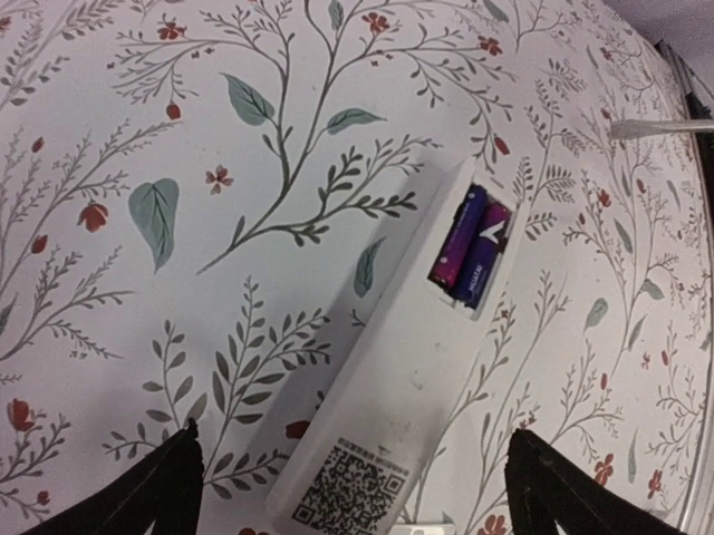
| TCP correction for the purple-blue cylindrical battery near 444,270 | 3 cm to the right, then 3 cm up |
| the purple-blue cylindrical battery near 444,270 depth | 12 cm |
